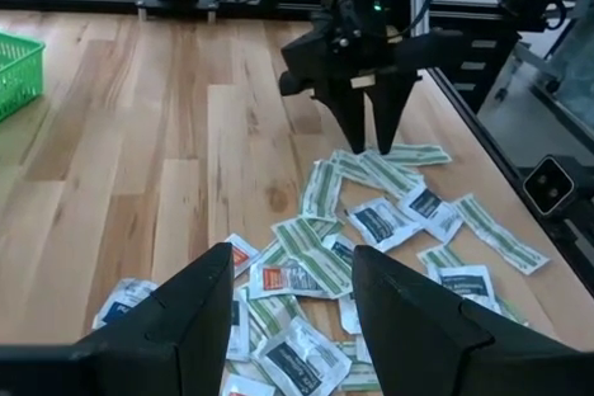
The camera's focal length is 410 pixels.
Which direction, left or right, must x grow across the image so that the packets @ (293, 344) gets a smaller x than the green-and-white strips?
Right.
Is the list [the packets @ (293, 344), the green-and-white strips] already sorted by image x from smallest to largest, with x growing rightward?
Yes.
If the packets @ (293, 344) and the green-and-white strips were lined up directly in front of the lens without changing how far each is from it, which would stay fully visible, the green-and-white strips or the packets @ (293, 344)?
The packets.
